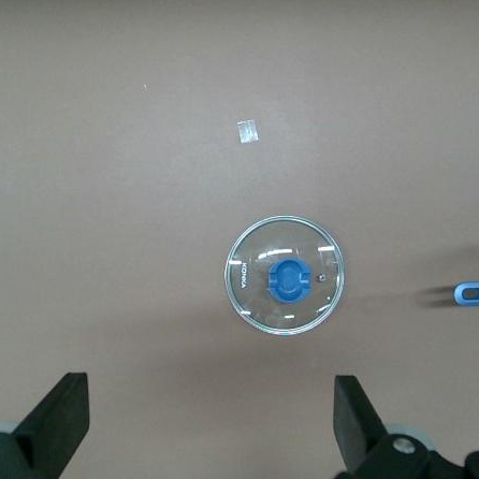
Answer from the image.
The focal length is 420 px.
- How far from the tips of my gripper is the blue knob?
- I estimate 15.9 inches.
